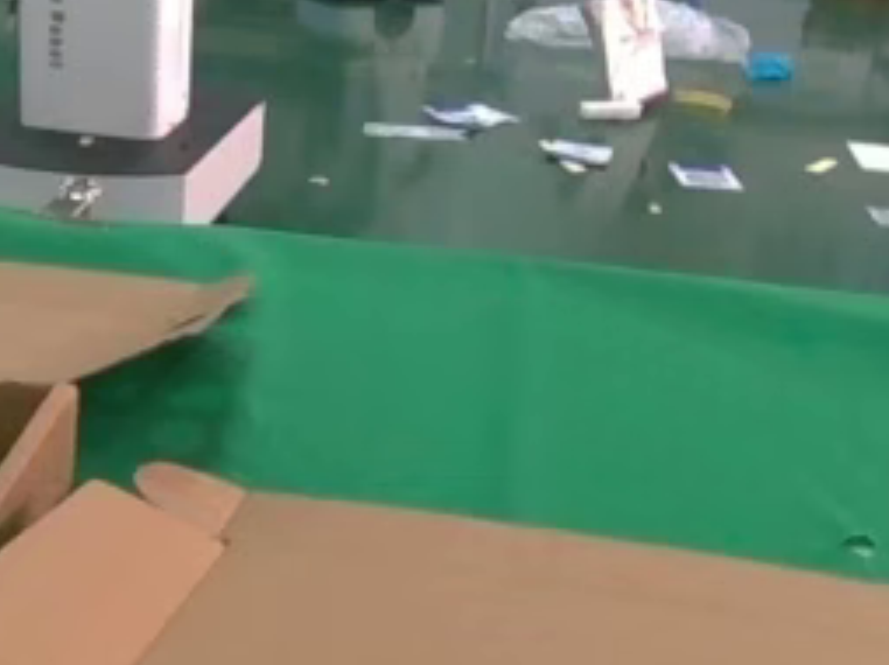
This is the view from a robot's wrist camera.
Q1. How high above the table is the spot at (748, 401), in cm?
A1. 0

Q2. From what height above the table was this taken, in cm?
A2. 26

